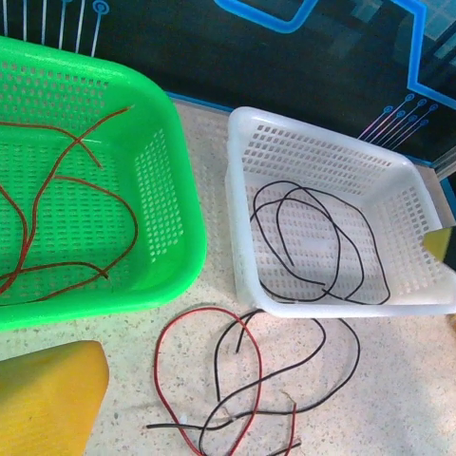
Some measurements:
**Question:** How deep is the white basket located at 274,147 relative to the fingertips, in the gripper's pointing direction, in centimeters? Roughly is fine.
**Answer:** Approx. 44cm.

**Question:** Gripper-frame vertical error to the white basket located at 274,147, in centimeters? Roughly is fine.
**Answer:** Down 6cm.

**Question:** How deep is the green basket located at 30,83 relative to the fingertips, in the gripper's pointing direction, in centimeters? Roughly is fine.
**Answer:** Approx. 32cm.

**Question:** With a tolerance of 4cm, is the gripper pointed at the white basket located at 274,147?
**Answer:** No.

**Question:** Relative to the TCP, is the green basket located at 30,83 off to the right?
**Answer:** No.

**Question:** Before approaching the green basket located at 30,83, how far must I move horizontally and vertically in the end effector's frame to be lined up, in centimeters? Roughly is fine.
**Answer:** Left 26cm and up 4cm.

